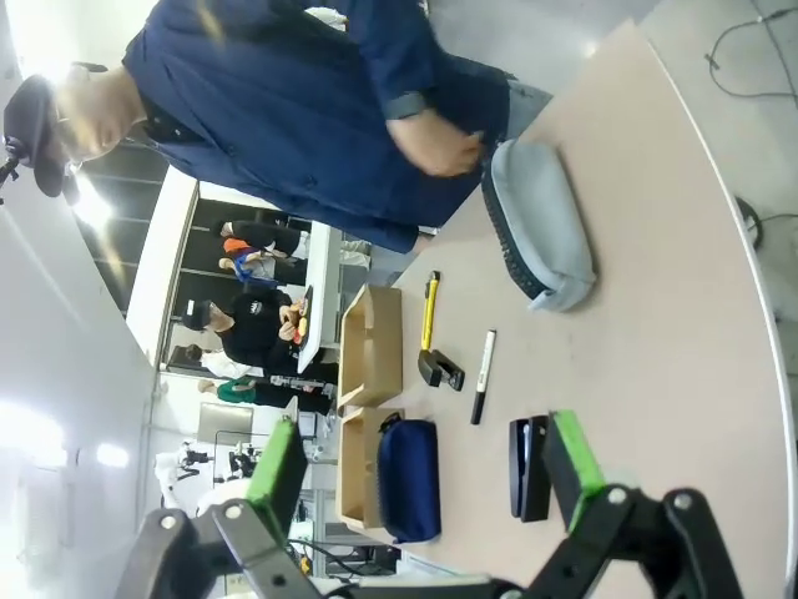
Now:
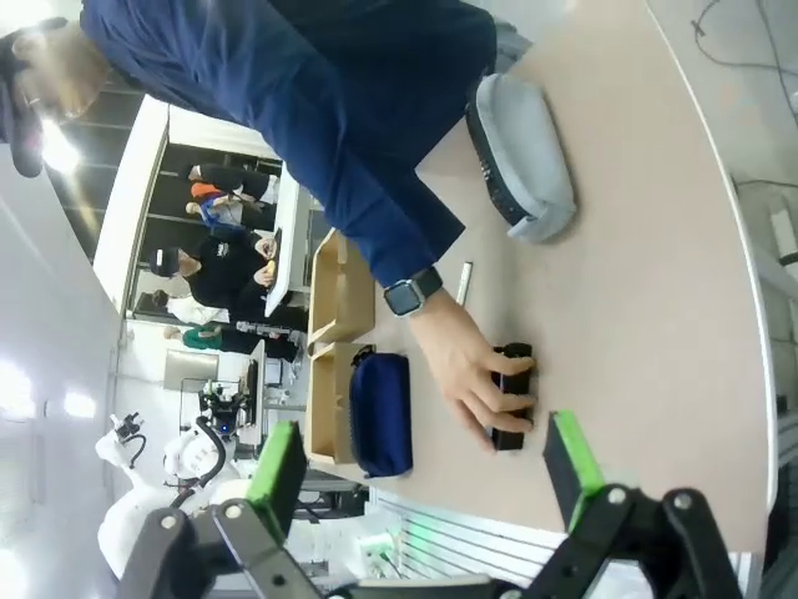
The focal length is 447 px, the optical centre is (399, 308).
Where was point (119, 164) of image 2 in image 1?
[150, 218]
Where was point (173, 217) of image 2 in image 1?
[206, 272]
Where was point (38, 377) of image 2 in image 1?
[70, 427]
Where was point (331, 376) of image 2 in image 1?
[360, 439]
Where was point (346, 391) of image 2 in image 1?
[374, 457]
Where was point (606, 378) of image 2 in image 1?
[628, 451]
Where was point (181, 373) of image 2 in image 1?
[215, 426]
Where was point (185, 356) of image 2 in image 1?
[219, 408]
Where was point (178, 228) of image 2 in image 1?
[211, 283]
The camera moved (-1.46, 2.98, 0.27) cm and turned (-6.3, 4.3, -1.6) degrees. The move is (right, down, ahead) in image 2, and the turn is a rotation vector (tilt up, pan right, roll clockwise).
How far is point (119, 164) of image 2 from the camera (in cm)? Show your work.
In image 1: (150, 218)
Lens distortion: too large to triangulate
Depth ≈ 548.1 cm
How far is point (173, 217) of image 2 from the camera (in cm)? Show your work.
In image 1: (206, 272)
Lens distortion: too large to triangulate
Depth ≈ 611.2 cm
